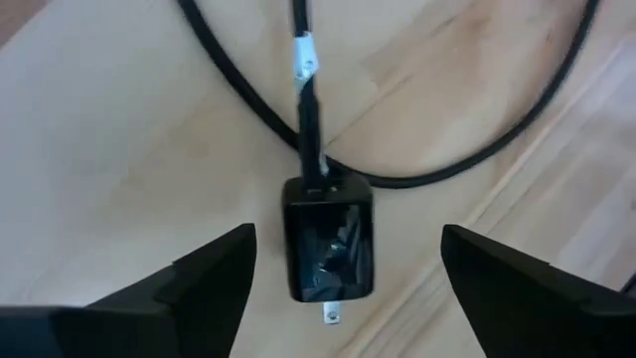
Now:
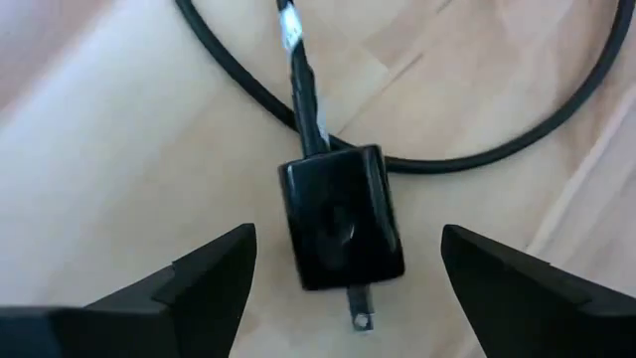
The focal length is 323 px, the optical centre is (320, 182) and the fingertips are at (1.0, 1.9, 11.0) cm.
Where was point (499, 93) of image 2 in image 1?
[459, 120]
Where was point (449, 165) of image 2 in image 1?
[412, 181]
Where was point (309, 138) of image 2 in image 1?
[309, 166]
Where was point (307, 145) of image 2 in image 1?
[307, 172]
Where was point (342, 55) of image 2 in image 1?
[341, 70]
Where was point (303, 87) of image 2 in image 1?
[309, 119]
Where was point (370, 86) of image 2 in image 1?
[361, 103]
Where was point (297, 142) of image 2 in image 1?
[293, 158]
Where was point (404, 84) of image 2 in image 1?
[391, 101]
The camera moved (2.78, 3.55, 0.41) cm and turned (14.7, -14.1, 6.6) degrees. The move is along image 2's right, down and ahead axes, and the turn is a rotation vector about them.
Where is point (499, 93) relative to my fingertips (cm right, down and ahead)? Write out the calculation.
In image 1: (459, 120)
Lens distortion: small
Corrected for the turn = (459, 120) rotated by (-14.7, 14.1, -6.6) degrees = (557, 178)
Disparity in y = 178 − 93 = 85 px
Pixels from centre = 178 − 182 = -4 px
Depth = (focal length × move down − pixels from centre × move ahead) / disparity = (323 × 3.55 − (-4) × 0.41) / 85 = (1146.65 − (-1.64)) / 85 = 1148.29 / 85 = 13.5 cm
Right of the camera = (x − centre x) × depth / focal length = (499 − 320) × 13.5 / 323 = 7.5 cm
Down from the camera = (y − centre y) × depth / focal length = (93 − 182) × 13.5 / 323 = -3.7 cm
Offset = (right, down, depth) − fingertips = (7.5, -3.7, 13.5) − (1.0, 1.9, 11.0) = (6.5, -5.6, 2.5) cm
Is that point where the fingertips would close? no
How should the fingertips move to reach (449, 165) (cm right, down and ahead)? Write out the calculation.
In image 1: (412, 181)
Lens distortion: small
Corrected for the turn = (412, 181) rotated by (-14.7, 14.1, -6.6) degrees = (516, 253)
Disparity in y = 253 − 165 = 88 px
Pixels from centre = 253 − 182 = 71 px
Depth = (focal length × move down − pixels from centre × move ahead) / disparity = (323 × 3.55 − 71 × 0.41) / 88 = (1146.65 − 29.11) / 88 = 1117.54 / 88 = 12.7 cm
Right of the camera = (x − centre x) × depth / focal length = (449 − 320) × 12.7 / 323 = 5.1 cm
Down from the camera = (y − centre y) × depth / focal length = (165 − 182) × 12.7 / 323 = -0.7 cm
Offset = (right, down, depth) − fingertips = (5.1, -0.7, 12.7) − (1.0, 1.9, 11.0) = (4.1, -2.6, 1.7) cm
Is that point where the fingertips would close? no
